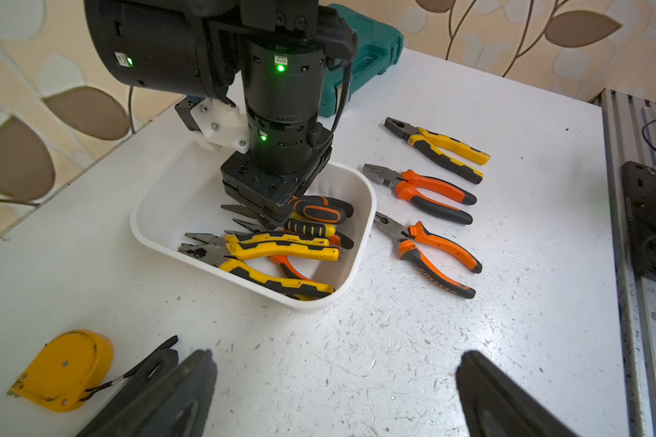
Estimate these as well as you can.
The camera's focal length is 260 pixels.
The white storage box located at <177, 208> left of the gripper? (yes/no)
yes
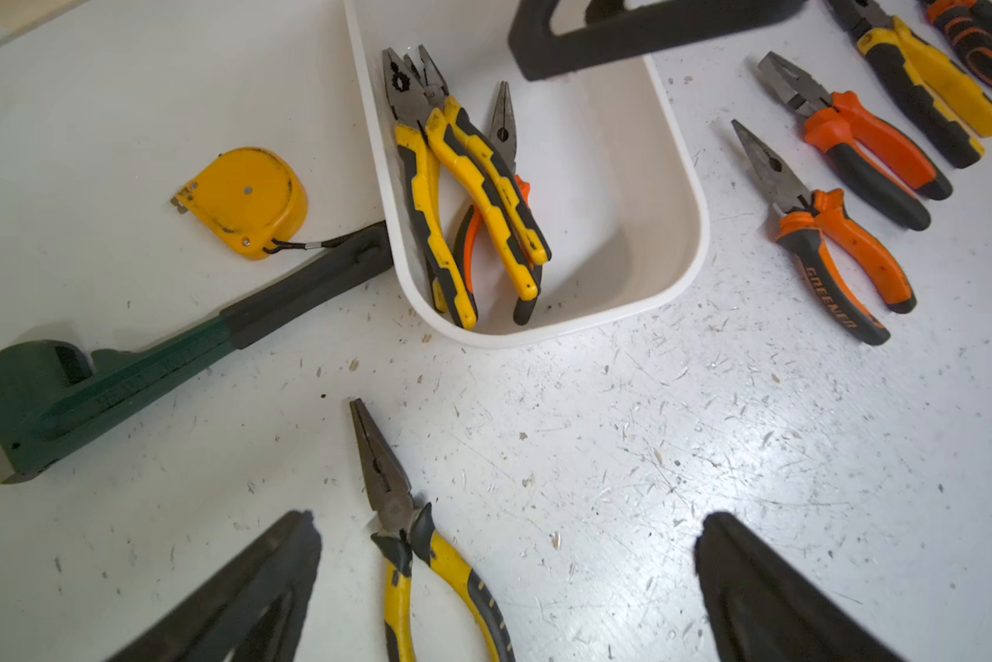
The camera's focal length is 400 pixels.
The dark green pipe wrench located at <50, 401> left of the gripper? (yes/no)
yes
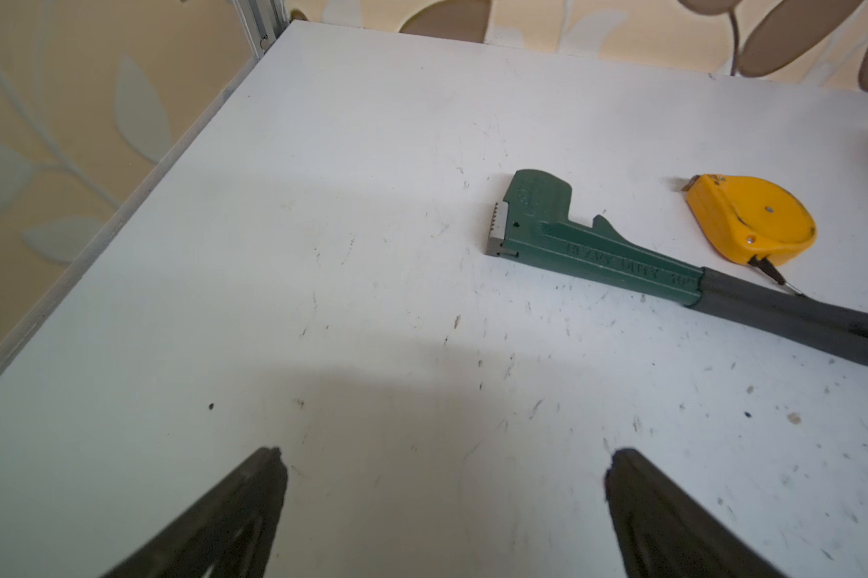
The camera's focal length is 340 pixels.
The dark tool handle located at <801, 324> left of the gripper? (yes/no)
no
